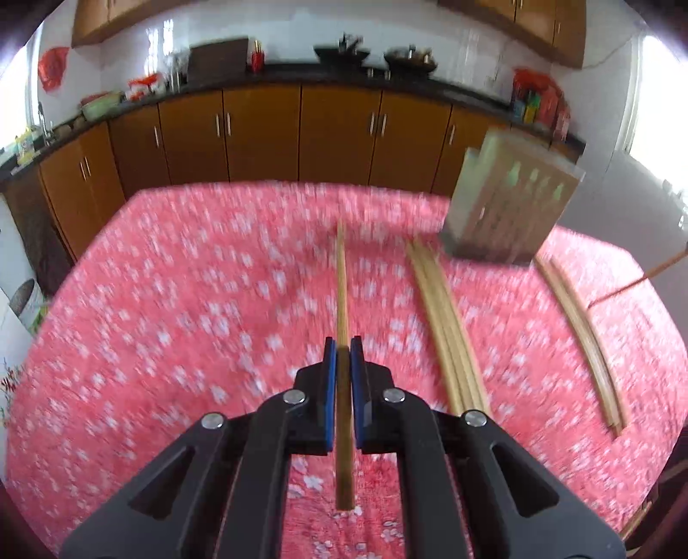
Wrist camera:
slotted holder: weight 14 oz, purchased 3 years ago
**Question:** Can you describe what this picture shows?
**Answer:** Black gripper jaws close around a thin wooden stick over a table with a pink floral cloth, more sticks and a slotted holder, with kitchen cabinets and a counter behind.

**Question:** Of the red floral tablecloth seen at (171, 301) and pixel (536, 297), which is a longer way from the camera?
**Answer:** Of the pair the red floral tablecloth seen at (171, 301) and pixel (536, 297), the one farther out is pixel (536, 297).

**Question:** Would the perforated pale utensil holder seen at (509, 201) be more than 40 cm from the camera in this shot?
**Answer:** Nope.

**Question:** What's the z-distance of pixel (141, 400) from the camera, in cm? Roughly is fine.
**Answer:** In this image, the depth of pixel (141, 400) is roughly 13 cm.

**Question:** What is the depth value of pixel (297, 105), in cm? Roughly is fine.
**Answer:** From the lens, pixel (297, 105) is about 102 cm away.

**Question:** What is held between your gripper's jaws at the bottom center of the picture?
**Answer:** a thin wooden stick

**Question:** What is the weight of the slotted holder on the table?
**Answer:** 14 oz

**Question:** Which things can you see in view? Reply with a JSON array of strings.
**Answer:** ["gripper", "wooden sticks", "slotted holder", "floral tablecloth", "table", "cabinets", "countertop", "pans"]

